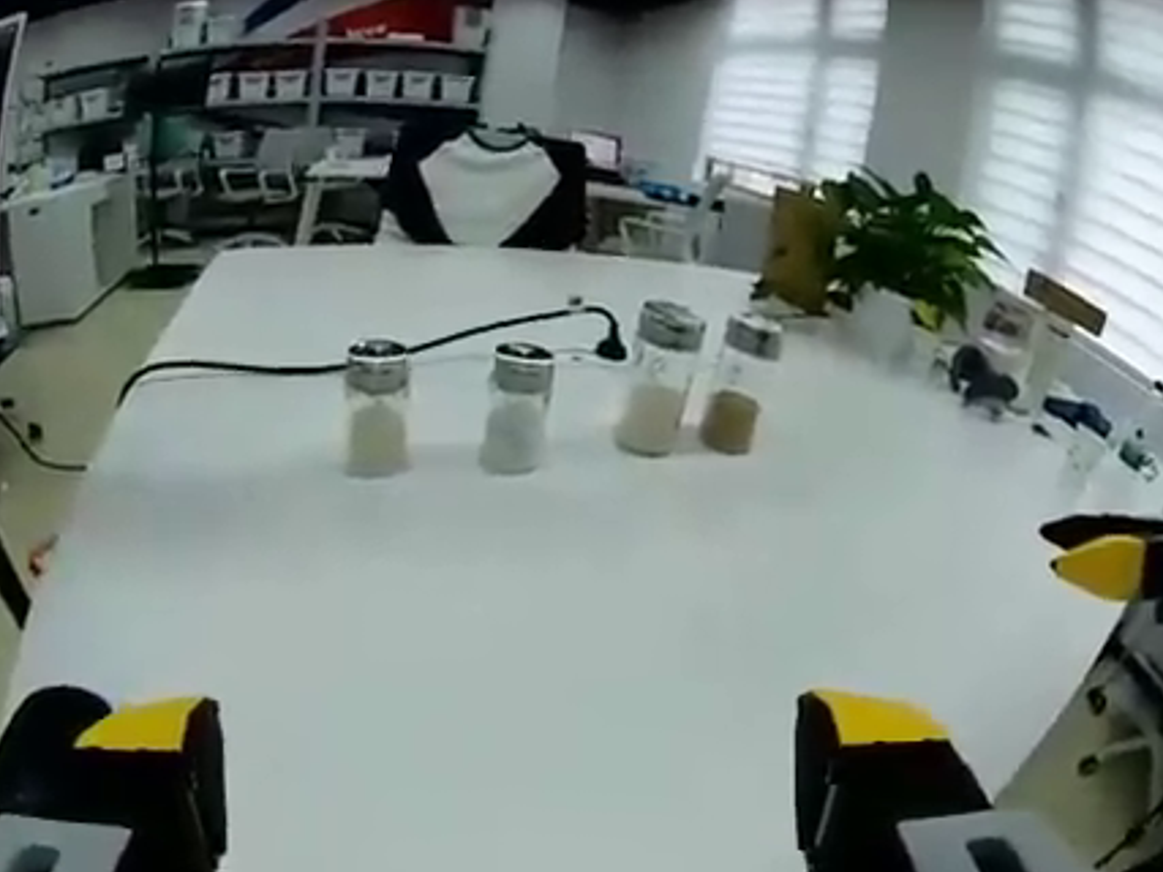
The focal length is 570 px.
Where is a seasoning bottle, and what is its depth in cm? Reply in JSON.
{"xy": [668, 336], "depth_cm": 43.7}
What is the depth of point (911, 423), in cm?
65.7
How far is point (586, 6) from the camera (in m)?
4.275
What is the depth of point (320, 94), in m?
3.985
